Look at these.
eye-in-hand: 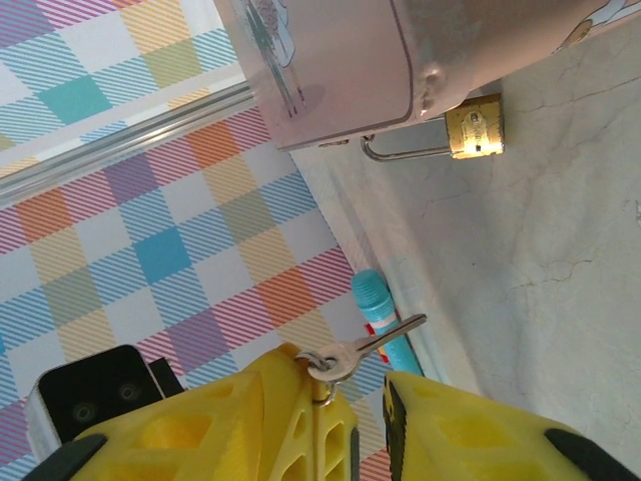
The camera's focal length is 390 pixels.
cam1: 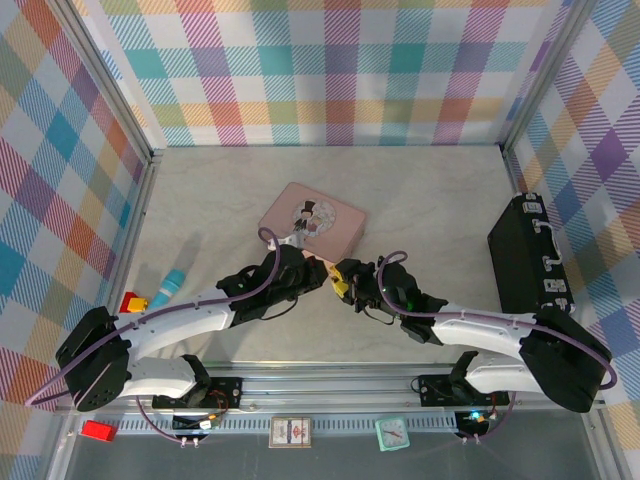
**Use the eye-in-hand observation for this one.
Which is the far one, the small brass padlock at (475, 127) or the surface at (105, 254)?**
The surface at (105, 254)

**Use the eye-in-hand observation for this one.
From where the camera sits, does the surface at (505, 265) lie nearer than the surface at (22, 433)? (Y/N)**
Y

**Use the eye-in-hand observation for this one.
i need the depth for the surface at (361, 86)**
127 mm

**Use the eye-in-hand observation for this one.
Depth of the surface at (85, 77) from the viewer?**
635 mm

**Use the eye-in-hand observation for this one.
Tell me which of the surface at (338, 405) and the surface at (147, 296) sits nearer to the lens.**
The surface at (338, 405)

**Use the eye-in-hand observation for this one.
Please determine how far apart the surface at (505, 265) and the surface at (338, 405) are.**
181 mm

